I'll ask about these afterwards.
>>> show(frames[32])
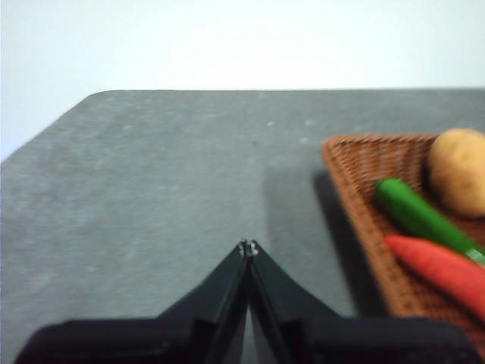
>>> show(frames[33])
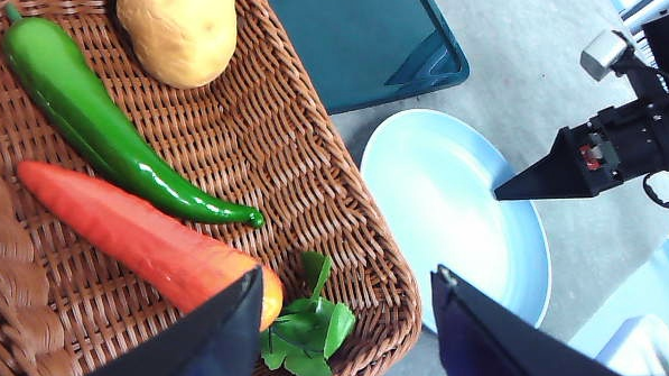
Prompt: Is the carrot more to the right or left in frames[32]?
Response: right

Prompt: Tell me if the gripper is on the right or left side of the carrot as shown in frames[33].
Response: right

